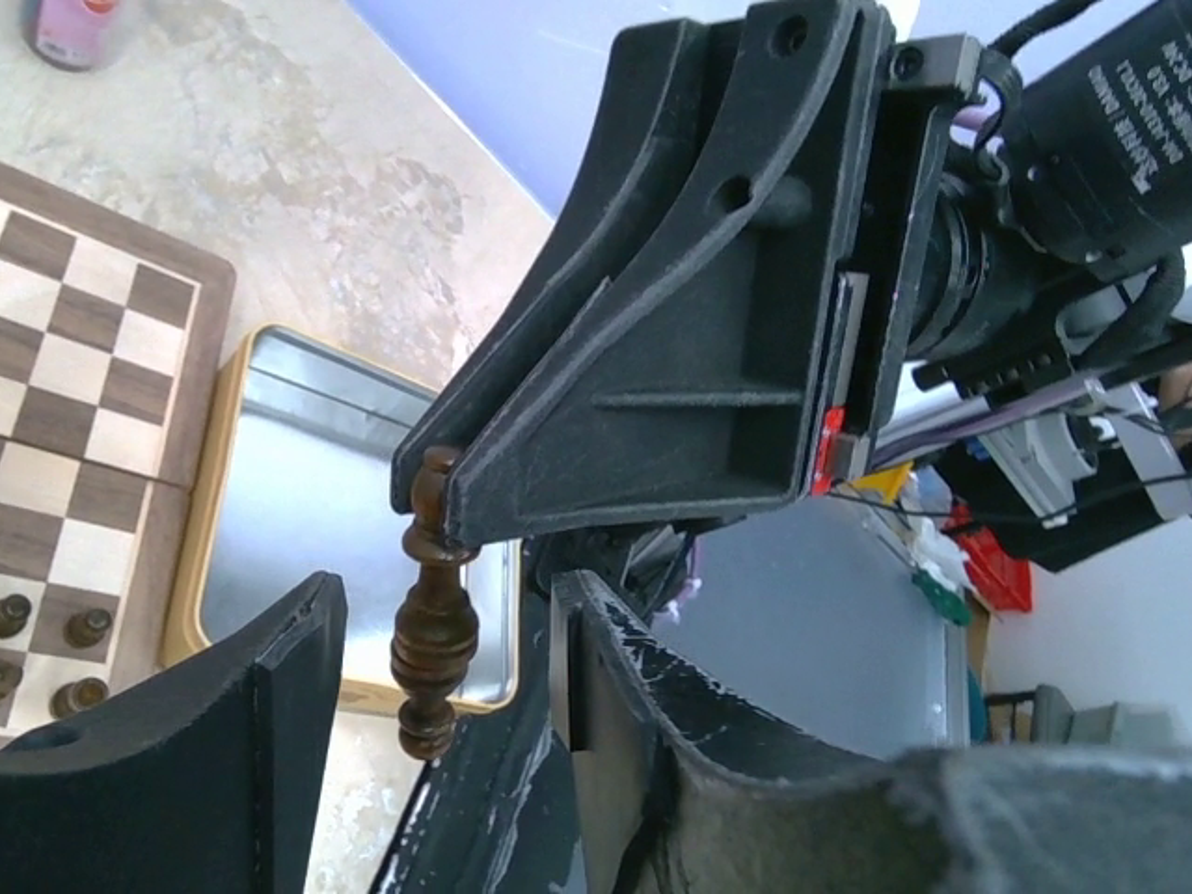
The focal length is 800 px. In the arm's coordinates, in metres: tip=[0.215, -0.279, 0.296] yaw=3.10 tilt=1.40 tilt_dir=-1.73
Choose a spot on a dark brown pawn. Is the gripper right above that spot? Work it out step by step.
Dark brown pawn: pixel (431, 647)
Going straight down, the gripper lands at: (446, 595)
Gap right in the image ≈ 0.000 m
Gap up in the image ≈ -0.008 m
Image right, in the arm's axes = (cos(yaw), sin(yaw)) = (cos(3.10), sin(3.10)) = (-0.999, 0.042)
Image up, in the arm's axes = (-sin(yaw), cos(yaw)) = (-0.042, -0.999)
Move = gap right · image right + gap up · image up = 0.000 · (-0.999, 0.042) + (-0.008) · (-0.042, -0.999) = (0.000, 0.008) m
New position = tip + move = (0.215, -0.279) + (0.000, 0.008) = (0.215, -0.271) m
Length of the move = √(0.000² + 0.008²) = 0.008 m
Lined up (within 0.02 m)? 0.008 < 0.02, so yes
